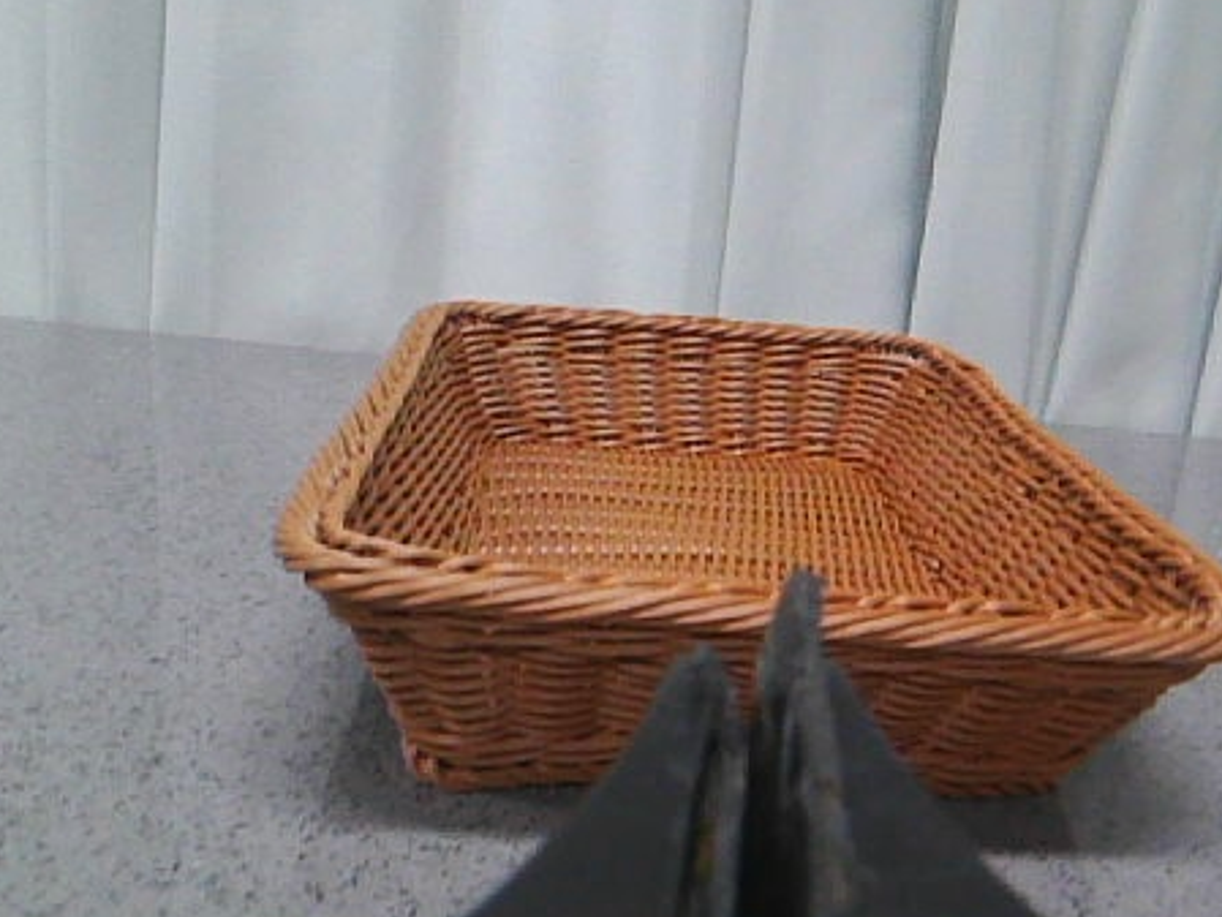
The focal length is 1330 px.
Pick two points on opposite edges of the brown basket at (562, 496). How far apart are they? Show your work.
Physical span: about 24.1 cm
Opposite edges: (278, 543), (1198, 553)
Apparent span = sqrt((1198 - 278)^2 + (553 - 543)^2) = 920 px
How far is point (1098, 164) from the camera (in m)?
0.784
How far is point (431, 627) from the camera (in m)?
0.292
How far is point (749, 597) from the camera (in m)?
0.299
